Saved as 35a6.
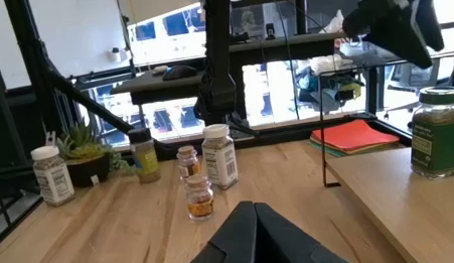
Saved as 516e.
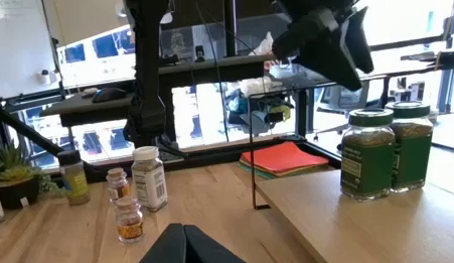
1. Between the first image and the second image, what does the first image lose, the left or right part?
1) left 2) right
2) right
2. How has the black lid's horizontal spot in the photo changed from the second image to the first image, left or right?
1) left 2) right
2) right
